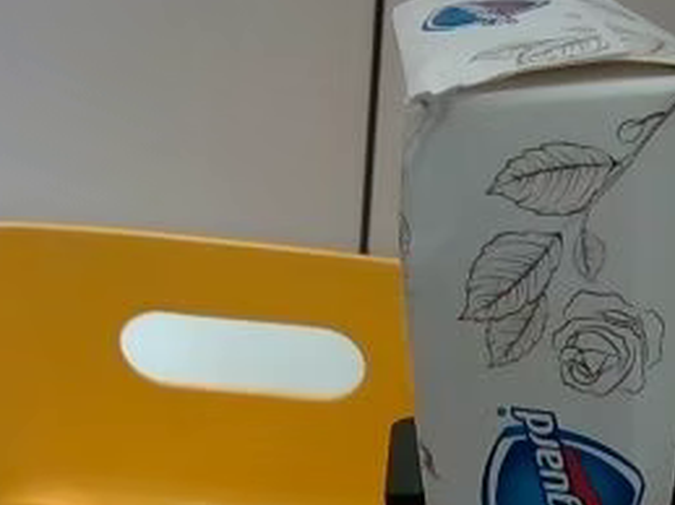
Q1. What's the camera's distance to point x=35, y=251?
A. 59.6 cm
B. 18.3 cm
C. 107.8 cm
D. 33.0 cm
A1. D

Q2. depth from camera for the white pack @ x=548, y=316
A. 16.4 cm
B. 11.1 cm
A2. B

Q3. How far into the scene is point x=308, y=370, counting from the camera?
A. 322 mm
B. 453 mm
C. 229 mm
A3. B

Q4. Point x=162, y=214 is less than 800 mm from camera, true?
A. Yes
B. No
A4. A

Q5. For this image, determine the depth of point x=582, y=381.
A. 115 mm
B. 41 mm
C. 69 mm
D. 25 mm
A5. A

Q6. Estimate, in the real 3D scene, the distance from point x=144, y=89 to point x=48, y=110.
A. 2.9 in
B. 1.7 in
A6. B

